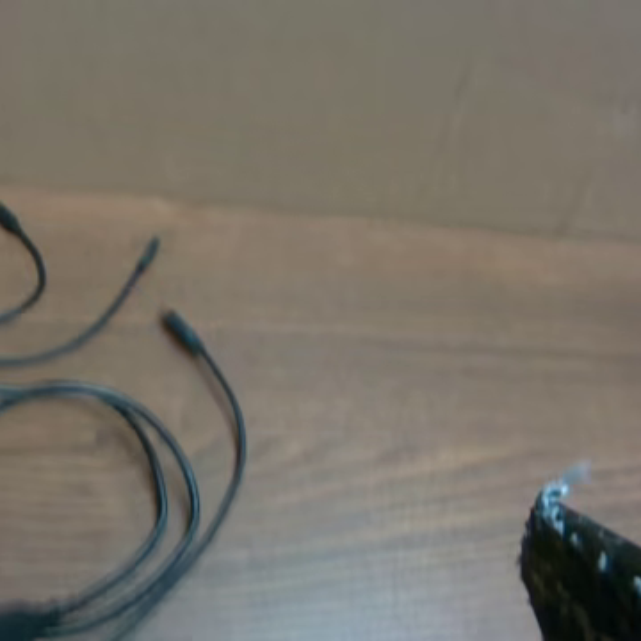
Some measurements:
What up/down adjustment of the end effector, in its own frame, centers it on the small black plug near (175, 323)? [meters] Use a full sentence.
The TCP, moving up or down in the end effector's frame to center on the small black plug near (175, 323), needs to go 0.098 meters down.

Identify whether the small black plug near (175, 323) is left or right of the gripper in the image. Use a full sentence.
Aligning the TCP with the small black plug near (175, 323) requires a shift to the left.

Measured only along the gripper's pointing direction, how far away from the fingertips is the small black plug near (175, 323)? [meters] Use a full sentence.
To be level with the small black plug near (175, 323), the gripper must still advance 0.274 meters.

